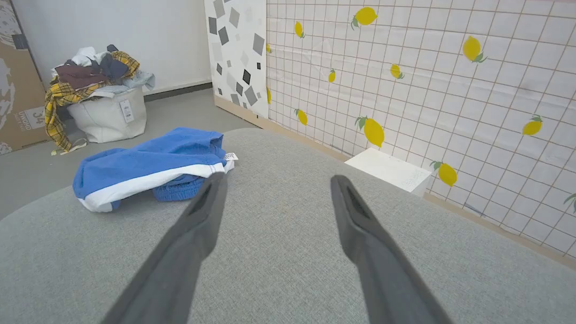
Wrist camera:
Input: Please report the distance between the lens and the spot at pixel (211, 99). Round it. Write numbers in words.
Output: one hundred eighty-three centimetres
Input: Which is farther from the spot the photo was taken from, the spot at pixel (510, 149) or the spot at pixel (394, 80)?
Output: the spot at pixel (394, 80)
Input: Is the spot at pixel (46, 94) nearer the camera than the spot at pixel (452, 11) is? Return a boolean.
Output: false
Input: Looking at this photo, is the spot at pixel (436, 229) or the spot at pixel (62, 322) farther from where the picture was taken?
Output: the spot at pixel (436, 229)
Input: Q: distance between the spot at pixel (62, 322) and the spot at pixel (211, 99)? Round it. Write numbers in words.
Output: one hundred seventy-five centimetres
